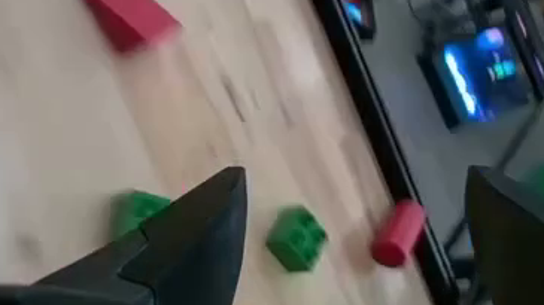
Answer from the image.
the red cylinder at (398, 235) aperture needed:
2.9 cm.
